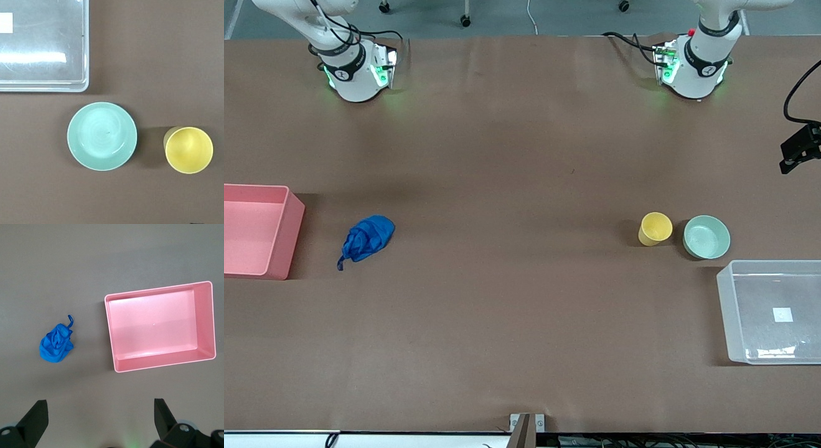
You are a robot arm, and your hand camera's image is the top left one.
viewer distance to the bowl @ (101, 136)	0.599 metres
line length the bowl @ (101, 136) to the cup @ (188, 150)	0.157 metres
measured distance point (69, 155) to point (0, 216)	0.177 metres
point (69, 155) depth from viewpoint	0.602 metres
depth to the cup @ (188, 150)	0.563 metres
